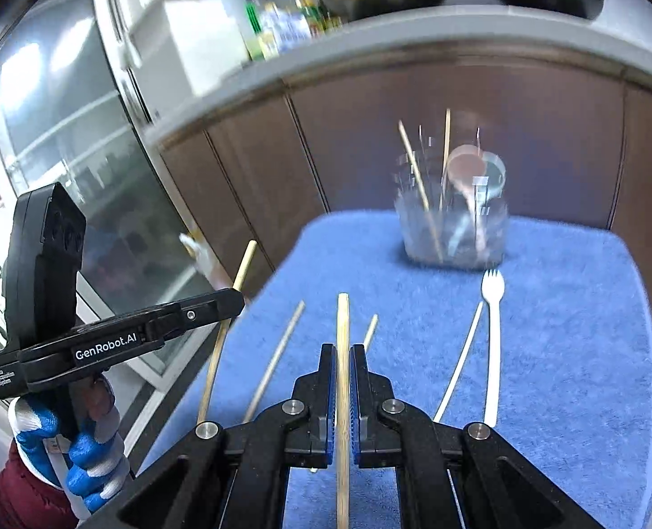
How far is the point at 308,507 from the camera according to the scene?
6.84 inches

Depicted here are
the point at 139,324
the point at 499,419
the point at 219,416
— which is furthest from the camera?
the point at 219,416

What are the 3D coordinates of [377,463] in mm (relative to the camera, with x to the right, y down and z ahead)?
(13, 54, 60)

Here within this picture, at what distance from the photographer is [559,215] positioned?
0.332m

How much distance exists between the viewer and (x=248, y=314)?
0.403 meters

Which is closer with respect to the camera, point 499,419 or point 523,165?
point 499,419

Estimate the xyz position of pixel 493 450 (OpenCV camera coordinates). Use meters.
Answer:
(0.042, 0.047, 0.049)

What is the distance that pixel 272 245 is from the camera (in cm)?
74.2

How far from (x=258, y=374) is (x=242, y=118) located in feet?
1.580

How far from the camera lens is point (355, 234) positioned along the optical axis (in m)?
0.474

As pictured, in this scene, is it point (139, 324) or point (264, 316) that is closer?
point (139, 324)

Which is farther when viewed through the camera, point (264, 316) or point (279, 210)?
point (279, 210)

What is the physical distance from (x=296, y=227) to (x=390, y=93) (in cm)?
38.1

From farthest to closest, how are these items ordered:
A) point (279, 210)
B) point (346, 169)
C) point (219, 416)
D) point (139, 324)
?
point (279, 210) → point (346, 169) → point (219, 416) → point (139, 324)

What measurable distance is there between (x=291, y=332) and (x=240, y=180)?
0.432 meters

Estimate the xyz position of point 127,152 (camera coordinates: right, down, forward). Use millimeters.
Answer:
(-720, -413, 747)

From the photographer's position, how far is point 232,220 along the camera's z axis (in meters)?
0.747

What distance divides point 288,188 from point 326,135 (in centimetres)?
16.4

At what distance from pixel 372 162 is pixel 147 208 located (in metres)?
0.859

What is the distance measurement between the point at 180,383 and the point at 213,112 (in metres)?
0.997

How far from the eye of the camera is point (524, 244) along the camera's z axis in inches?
12.78

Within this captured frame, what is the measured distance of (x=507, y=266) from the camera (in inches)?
12.15

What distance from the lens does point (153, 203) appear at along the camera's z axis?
88.6 cm
